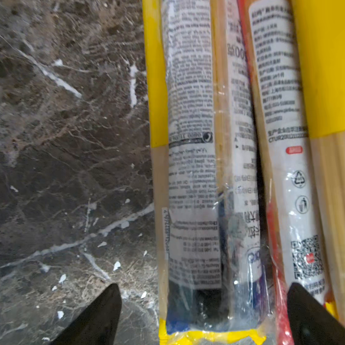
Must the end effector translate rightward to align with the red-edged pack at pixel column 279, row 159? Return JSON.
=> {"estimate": true}
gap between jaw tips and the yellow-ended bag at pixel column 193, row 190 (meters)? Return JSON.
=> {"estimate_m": 0.057}
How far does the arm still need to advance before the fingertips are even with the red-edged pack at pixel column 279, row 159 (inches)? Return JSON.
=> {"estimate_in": 2.5}
